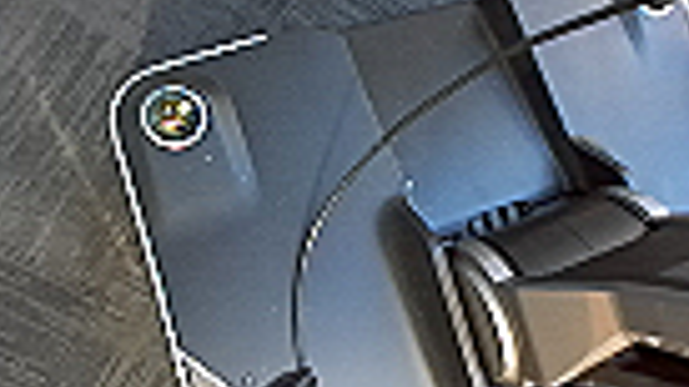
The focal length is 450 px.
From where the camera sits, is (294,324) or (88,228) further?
(88,228)

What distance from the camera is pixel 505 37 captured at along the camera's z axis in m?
0.486

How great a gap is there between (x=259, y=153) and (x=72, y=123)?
0.380 m

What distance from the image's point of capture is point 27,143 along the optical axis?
0.627m

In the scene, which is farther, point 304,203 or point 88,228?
point 88,228

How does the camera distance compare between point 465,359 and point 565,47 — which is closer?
point 465,359

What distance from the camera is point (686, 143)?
18.31 inches

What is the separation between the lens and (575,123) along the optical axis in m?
0.453

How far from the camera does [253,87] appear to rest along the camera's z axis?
0.424m

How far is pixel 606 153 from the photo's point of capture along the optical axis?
0.439 m

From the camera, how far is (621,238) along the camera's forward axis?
34.8 cm

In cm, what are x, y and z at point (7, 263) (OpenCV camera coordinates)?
(-44.1, 9.3, 60.8)

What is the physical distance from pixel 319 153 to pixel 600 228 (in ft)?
0.816

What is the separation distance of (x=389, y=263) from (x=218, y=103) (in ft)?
0.692

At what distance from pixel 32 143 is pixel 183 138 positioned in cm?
36.3

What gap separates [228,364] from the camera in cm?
37.8

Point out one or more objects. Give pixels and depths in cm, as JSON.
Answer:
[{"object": "dark carpet", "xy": [37, 268], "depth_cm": 61.4}]

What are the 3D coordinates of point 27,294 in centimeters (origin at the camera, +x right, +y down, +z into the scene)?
(-41.7, 13.3, 60.9)
